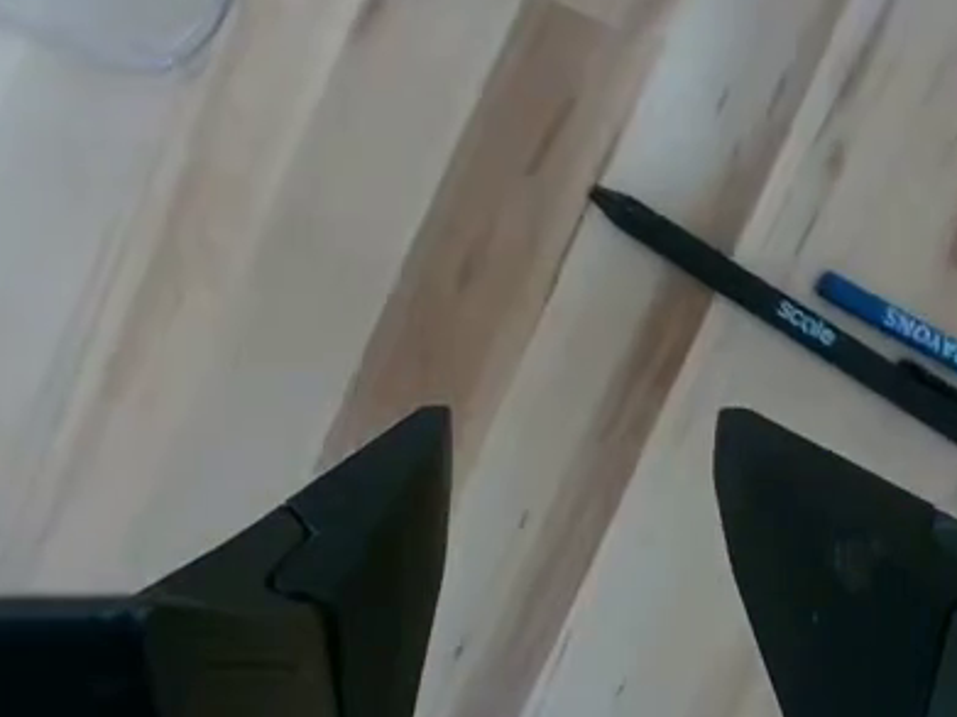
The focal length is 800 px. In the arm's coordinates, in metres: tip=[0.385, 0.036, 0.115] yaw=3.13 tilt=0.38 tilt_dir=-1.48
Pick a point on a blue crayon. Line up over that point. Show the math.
Blue crayon: at (950, 348)
Spot straight below the gripper: (578, 386)
Offset right in the image: about 0.106 m
Offset up in the image: about 0.010 m
Image right, in the arm's axes = (cos(yaw), sin(yaw)) = (cos(3.13), sin(3.13)) = (-1.000, 0.012)
Image up, in the arm's axes = (-sin(yaw), cos(yaw)) = (-0.012, -1.000)
Move = offset right * image right + offset up * image up = 0.106 * (-1.000, 0.012) + 0.010 * (-0.012, -1.000) = (-0.106, -0.009) m
Goal = tip + move = (0.385, 0.036) + (-0.106, -0.009) = (0.279, 0.027) m
Distance to move = sqrt((-0.106)^2 + (-0.009)^2) = 0.106 m
Lined up to begin with (within 0.02 m)? 0.106 >= 0.02, so no
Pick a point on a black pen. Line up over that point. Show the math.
Black pen: at (799, 324)
Spot straight below the gripper: (578, 386)
Offset right in the image: about 0.063 m
Offset up in the image: about 0.018 m
Image right, in the arm's axes = (cos(yaw), sin(yaw)) = (cos(3.13), sin(3.13)) = (-1.000, 0.012)
Image up, in the arm's axes = (-sin(yaw), cos(yaw)) = (-0.012, -1.000)
Move = offset right * image right + offset up * image up = 0.063 * (-1.000, 0.012) + 0.018 * (-0.012, -1.000) = (-0.063, -0.017) m
Goal = tip + move = (0.385, 0.036) + (-0.063, -0.017) = (0.322, 0.019) m
Distance to move = sqrt((-0.063)^2 + (-0.017)^2) = 0.065 m
Lined up to begin with (within 0.02 m)? 0.065 >= 0.02, so no
